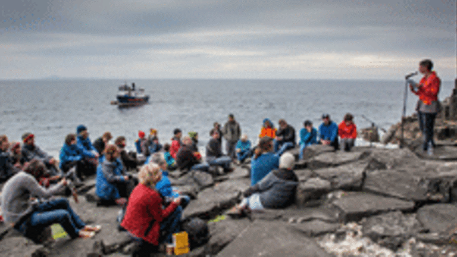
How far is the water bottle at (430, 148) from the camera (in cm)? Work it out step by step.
Endpoints: (430, 142), (430, 155)
Physical span: about 36.8 cm
Apparent span = 155 - 142 = 13 px
Focal length: about 290 px
Depth = focal length * physical span / apparent span = 290 * 36.8 / 13 = 820.9 cm
